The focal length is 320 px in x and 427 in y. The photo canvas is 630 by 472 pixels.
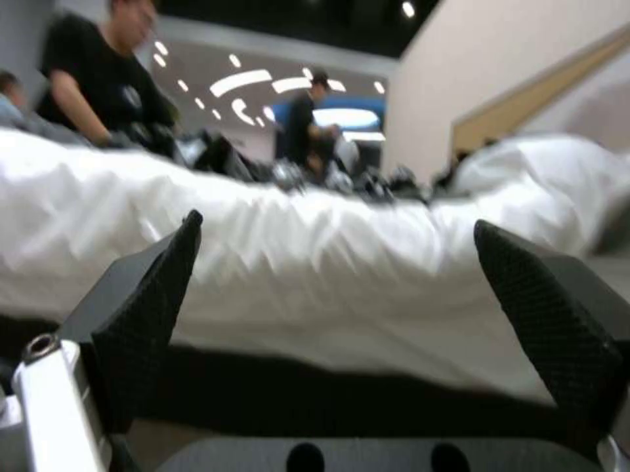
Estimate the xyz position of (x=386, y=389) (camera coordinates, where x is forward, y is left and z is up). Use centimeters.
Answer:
(58.6, -13.1, -21.6)

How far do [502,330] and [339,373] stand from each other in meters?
0.307

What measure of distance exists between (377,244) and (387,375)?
19.2 centimetres

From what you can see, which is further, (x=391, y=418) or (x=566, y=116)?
(x=566, y=116)

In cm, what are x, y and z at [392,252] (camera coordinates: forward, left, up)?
(53.4, -12.9, -2.3)

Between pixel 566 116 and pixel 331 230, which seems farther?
pixel 566 116

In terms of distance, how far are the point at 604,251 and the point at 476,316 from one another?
0.398 m

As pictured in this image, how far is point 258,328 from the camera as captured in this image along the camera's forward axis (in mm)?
535

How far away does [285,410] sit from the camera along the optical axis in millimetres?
577

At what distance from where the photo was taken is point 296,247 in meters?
0.527

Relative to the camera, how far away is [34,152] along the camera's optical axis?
536 mm

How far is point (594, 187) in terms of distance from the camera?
0.624 metres

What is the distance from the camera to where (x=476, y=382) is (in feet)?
1.928

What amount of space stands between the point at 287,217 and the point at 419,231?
0.760ft

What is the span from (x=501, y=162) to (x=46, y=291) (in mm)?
916

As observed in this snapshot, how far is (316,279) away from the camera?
1.720 ft

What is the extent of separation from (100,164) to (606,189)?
95.3 centimetres

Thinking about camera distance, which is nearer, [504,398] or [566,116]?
[504,398]

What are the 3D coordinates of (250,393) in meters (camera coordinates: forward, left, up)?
(0.575, 0.118, -0.217)

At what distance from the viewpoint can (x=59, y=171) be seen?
0.522 meters

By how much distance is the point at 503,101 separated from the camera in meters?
1.698
